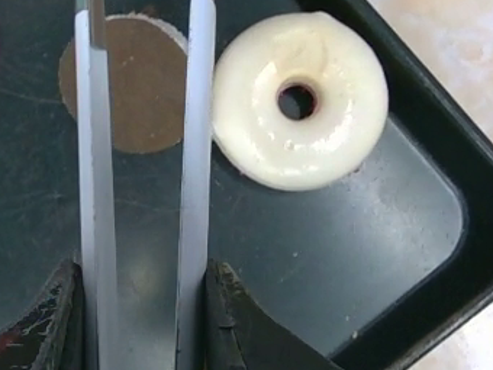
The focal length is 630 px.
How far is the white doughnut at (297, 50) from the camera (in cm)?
24.0
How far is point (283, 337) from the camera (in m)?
0.096
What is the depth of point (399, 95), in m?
0.253
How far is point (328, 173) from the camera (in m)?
0.240
